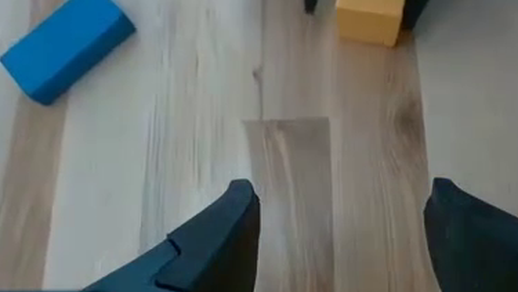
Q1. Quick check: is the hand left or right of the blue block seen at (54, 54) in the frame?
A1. right

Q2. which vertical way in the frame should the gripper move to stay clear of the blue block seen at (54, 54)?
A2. down

